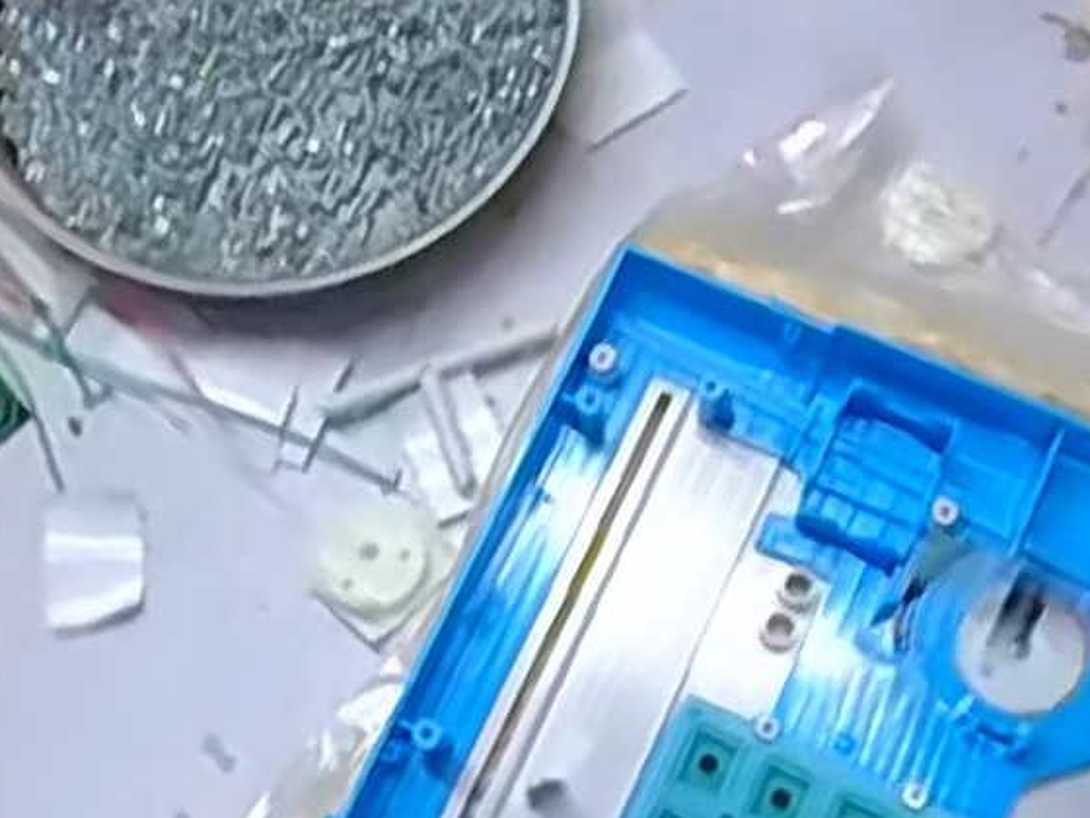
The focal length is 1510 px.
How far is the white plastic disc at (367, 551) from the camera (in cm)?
31.7
